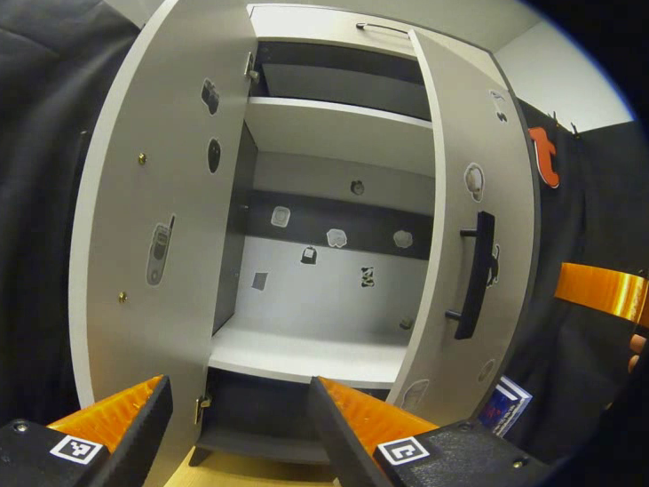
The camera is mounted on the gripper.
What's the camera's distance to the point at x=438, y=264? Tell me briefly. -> The z-distance from the camera to the point at x=438, y=264 is 0.248 meters.
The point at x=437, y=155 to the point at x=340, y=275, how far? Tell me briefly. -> Straight-line distance, the point at x=437, y=155 to the point at x=340, y=275: 0.409 meters.
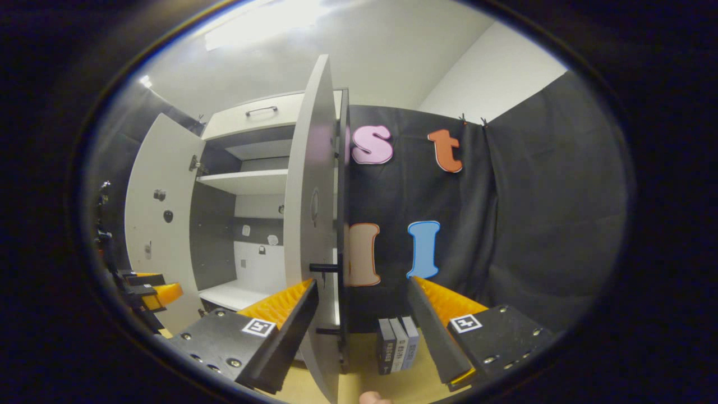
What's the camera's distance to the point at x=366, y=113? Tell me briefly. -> The z-distance from the camera to the point at x=366, y=113 is 0.834 meters.
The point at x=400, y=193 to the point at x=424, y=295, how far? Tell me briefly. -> Straight-line distance, the point at x=400, y=193 to the point at x=424, y=295: 0.629 meters.
